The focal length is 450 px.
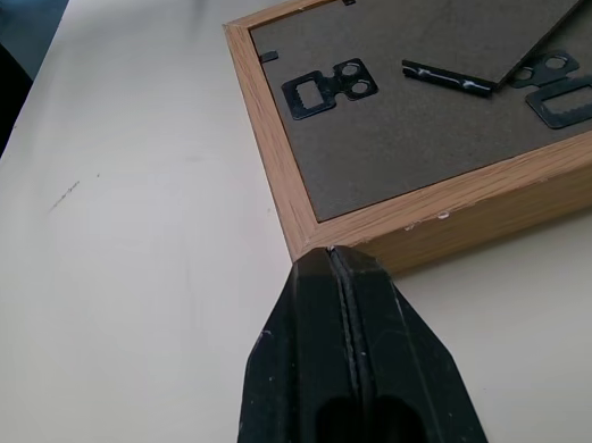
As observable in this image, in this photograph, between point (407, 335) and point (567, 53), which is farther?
point (567, 53)

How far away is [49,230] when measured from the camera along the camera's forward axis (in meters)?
0.166

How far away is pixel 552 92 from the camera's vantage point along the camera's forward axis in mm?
116

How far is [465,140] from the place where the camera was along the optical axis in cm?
11.1

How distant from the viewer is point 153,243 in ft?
0.478

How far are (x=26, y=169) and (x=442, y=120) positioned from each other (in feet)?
0.566

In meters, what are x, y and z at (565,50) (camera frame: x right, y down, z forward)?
(0.075, -0.048, 0.125)

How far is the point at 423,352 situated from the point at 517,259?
0.197ft

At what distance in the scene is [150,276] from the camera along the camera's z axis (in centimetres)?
13.8

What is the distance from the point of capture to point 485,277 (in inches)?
4.41

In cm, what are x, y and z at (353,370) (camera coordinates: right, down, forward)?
(0.8, 2.0, 6.1)

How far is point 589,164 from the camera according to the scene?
10.0 cm

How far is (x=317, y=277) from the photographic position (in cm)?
7.6

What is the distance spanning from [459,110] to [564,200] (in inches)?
1.32

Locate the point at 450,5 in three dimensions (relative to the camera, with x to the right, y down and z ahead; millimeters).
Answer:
(51, -71, 147)

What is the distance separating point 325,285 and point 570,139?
73mm

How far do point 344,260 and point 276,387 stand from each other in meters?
0.029

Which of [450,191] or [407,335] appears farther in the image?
[450,191]

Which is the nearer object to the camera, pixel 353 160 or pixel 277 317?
pixel 277 317

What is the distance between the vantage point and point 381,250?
0.339ft
